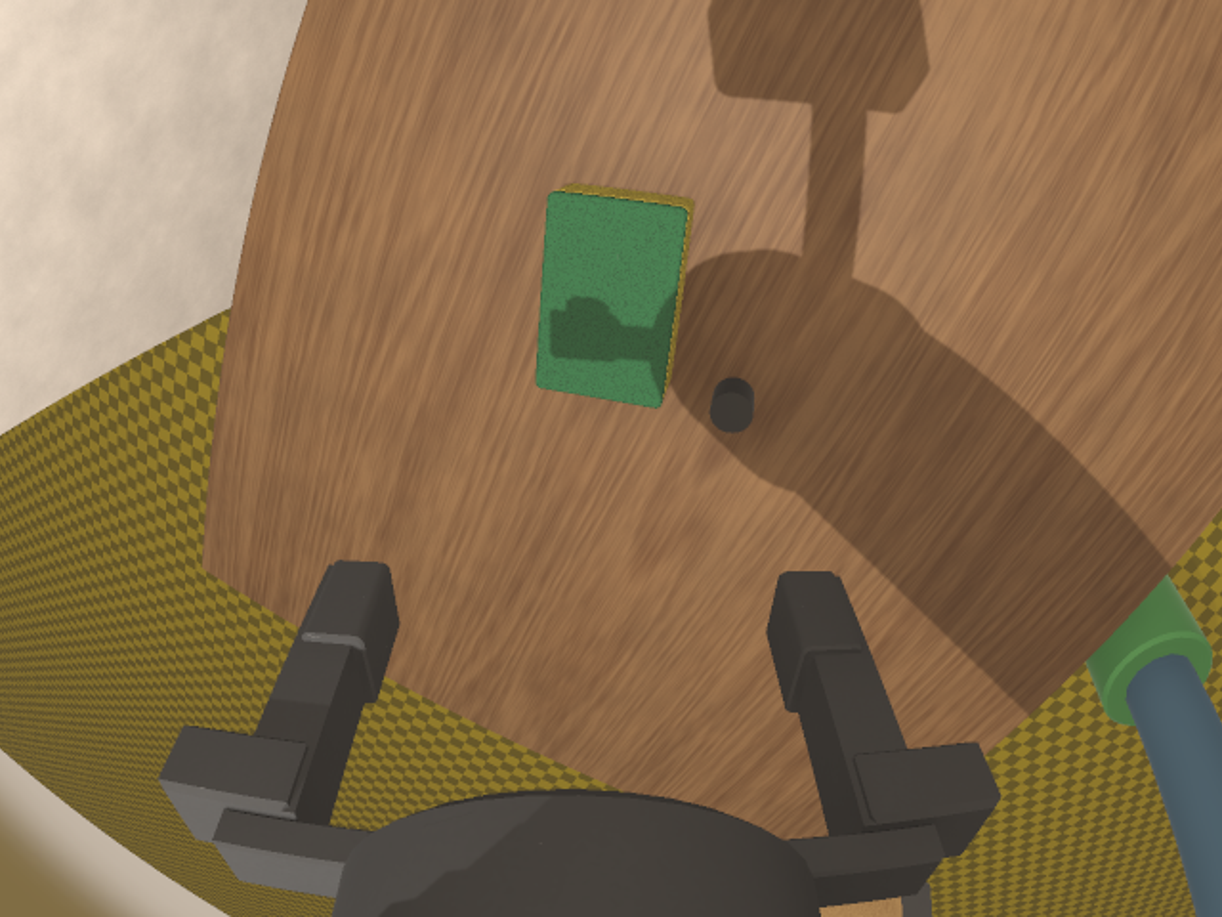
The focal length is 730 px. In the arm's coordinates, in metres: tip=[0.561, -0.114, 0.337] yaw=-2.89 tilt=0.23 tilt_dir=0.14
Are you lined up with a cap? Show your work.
Cap: at (732, 405)
Spot straight below the gripper: (709, 267)
Error right in the picture ≈ 0.018 m
Error up in the picture ≈ -0.065 m
Picture right, in the arm's axes = (cos(yaw), sin(yaw)) = (cos(-2.89), sin(-2.89)) = (-0.969, -0.249)
Picture up, in the arm's axes = (-sin(yaw), cos(yaw)) = (0.249, -0.969)
Move = error right · picture right + error up · picture up = 0.018 · (-0.969, -0.249) + (-0.065) · (0.249, -0.969) = (-0.034, 0.059) m
New position = tip + move = (0.561, -0.114) + (-0.034, 0.059) = (0.527, -0.055) m
Length of the move = √((-0.034)² + 0.059²) = 0.068 m
Lined up (within 0.02 m)? 0.068 ≥ 0.02, so no
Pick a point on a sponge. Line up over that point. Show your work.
Sponge: at (611, 293)
Spot straight below the gripper: (709, 267)
Error right in the picture ≈ -0.042 m
Error up in the picture ≈ -0.008 m
Picture right, in the arm's axes = (cos(yaw), sin(yaw)) = (cos(-2.89), sin(-2.89)) = (-0.969, -0.249)
Picture up, in the arm's axes = (-sin(yaw), cos(yaw)) = (0.249, -0.969)
Move = error right · picture right + error up · picture up = -0.042 · (-0.969, -0.249) + (-0.008) · (0.249, -0.969) = (0.039, 0.018) m
New position = tip + move = (0.561, -0.114) + (0.039, 0.018) = (0.600, -0.096) m
Length of the move = √(0.039² + 0.018²) = 0.043 m
Lined up before the move (within 0.02 m)? 0.043 ≥ 0.02, so no
